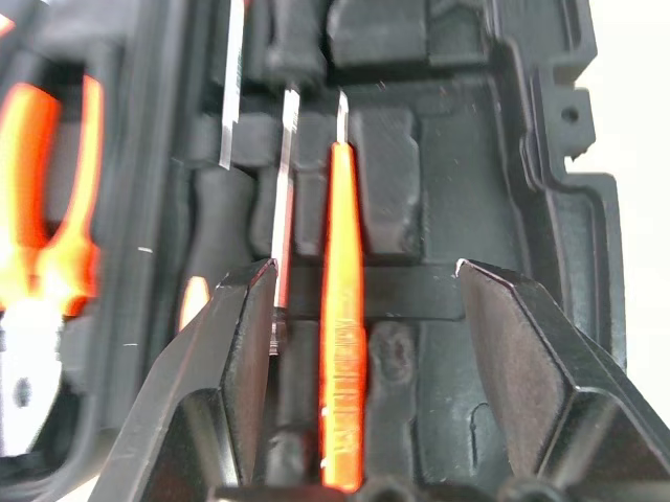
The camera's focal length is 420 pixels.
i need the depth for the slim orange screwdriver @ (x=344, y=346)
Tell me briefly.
11.4 cm from the camera.
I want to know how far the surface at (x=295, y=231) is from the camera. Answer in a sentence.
Its depth is about 13.4 cm.
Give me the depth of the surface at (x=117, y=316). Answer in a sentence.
Its depth is about 13.1 cm.
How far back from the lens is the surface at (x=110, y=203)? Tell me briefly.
Maybe 14.1 cm.
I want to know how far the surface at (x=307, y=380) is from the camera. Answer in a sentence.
It's about 12.6 cm away.
